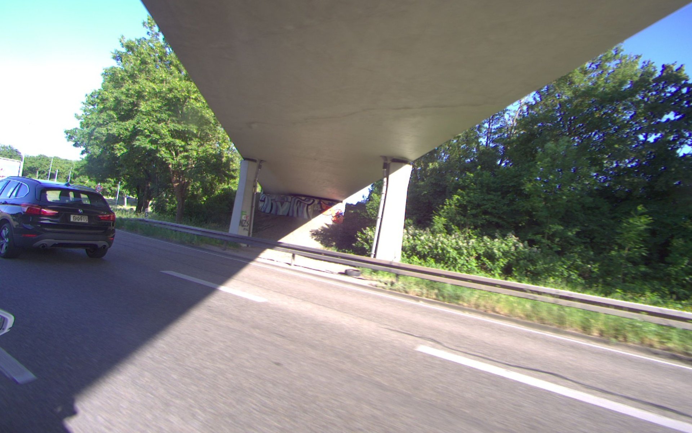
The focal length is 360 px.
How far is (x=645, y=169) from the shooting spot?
19.1m

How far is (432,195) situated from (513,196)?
6.58 meters

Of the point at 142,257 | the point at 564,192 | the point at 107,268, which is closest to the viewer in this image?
the point at 107,268

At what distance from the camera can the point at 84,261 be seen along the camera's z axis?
26.3ft

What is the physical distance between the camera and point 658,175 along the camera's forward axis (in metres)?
21.3

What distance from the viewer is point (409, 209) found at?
1040 inches

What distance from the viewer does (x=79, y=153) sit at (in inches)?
1698

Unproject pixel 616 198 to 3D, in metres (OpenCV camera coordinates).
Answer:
(16.94, -1.65, 22.43)

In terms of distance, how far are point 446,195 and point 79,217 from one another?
24.2 metres

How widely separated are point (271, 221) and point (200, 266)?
2529 centimetres

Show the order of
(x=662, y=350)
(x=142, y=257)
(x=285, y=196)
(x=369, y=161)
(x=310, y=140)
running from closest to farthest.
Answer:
(x=662, y=350)
(x=142, y=257)
(x=310, y=140)
(x=369, y=161)
(x=285, y=196)

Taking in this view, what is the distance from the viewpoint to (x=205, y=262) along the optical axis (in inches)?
423

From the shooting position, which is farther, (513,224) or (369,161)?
(513,224)

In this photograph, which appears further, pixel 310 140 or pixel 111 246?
pixel 310 140

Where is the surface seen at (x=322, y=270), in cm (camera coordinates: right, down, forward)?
(-87, 149, 1234)

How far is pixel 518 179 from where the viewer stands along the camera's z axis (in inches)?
839

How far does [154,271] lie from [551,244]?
2015cm

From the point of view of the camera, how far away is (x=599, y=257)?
59.0 feet

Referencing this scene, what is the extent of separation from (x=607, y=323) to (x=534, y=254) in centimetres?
1111

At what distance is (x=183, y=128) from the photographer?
22424 mm

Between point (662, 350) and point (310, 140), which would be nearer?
point (662, 350)

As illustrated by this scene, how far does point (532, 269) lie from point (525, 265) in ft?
1.39

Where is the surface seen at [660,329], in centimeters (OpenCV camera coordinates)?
(586, 187, 666)
